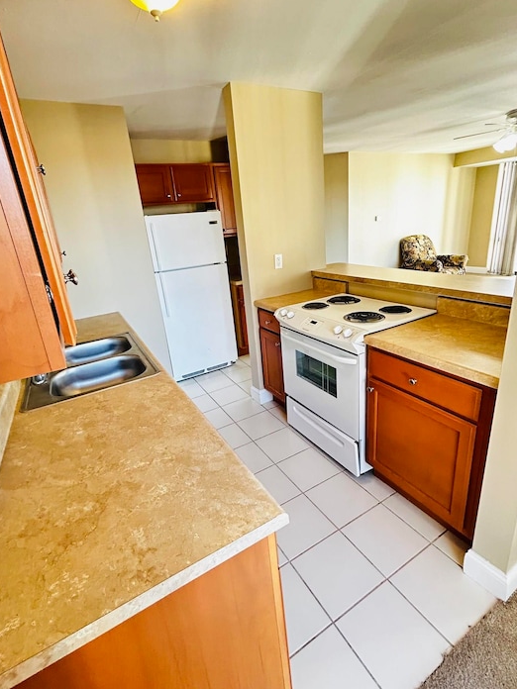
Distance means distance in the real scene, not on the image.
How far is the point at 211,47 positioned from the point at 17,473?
2.05 m

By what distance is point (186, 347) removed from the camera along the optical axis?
11.2 ft

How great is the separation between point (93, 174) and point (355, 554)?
2915 millimetres

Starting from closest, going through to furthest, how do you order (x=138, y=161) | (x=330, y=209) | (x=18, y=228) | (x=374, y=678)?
1. (x=18, y=228)
2. (x=374, y=678)
3. (x=138, y=161)
4. (x=330, y=209)

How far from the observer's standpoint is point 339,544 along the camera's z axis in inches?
65.0

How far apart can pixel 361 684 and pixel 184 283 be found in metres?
2.84

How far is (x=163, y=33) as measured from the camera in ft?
5.12

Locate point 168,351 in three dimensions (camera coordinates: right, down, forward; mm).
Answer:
(-830, 63, 3243)

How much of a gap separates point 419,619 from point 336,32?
2.59 meters

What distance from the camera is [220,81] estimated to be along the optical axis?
2131 millimetres

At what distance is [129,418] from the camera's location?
3.92 ft

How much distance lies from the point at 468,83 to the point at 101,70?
8.58 ft

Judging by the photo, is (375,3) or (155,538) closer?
(155,538)

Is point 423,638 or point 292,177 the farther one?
point 292,177

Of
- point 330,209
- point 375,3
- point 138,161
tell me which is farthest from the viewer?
point 330,209

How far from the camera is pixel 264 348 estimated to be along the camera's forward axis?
2755 mm

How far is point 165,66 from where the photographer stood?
1888 millimetres

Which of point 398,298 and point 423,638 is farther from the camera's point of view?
point 398,298

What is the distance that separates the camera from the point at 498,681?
1137 millimetres

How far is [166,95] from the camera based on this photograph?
2292 millimetres

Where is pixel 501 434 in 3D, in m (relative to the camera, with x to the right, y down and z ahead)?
(0.84, 0.31, 1.19)

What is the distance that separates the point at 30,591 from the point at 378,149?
6382 millimetres

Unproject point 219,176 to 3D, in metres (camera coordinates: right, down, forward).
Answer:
(-0.39, -1.68, 3.42)
